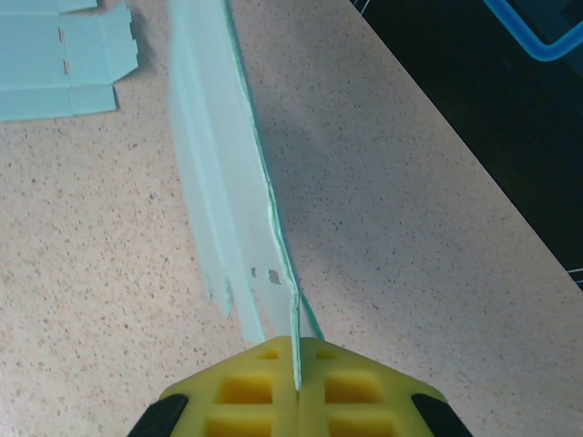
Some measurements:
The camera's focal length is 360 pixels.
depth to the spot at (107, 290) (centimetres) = 35.0
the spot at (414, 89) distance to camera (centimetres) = 54.2
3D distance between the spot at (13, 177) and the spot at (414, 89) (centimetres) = 52.7
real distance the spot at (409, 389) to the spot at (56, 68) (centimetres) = 48.8
